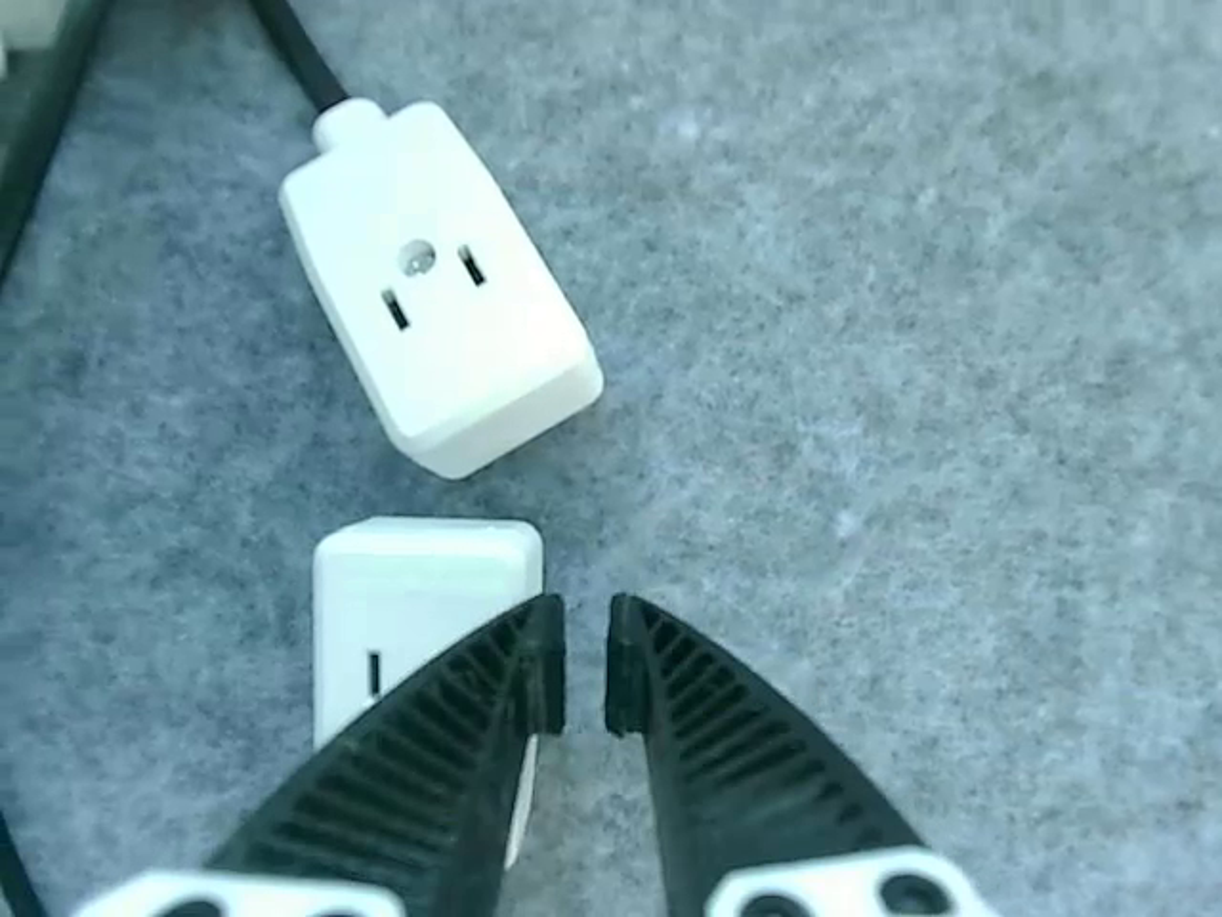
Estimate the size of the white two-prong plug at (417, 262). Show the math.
Real size: about 6.0 cm
Endpoints: (329, 109), (521, 442)
Size in pixels = sqrt((521 - 329)^2 + (442 - 109)^2) = 384 px
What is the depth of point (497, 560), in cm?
12.1
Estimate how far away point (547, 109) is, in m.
0.148
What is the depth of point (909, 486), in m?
0.144
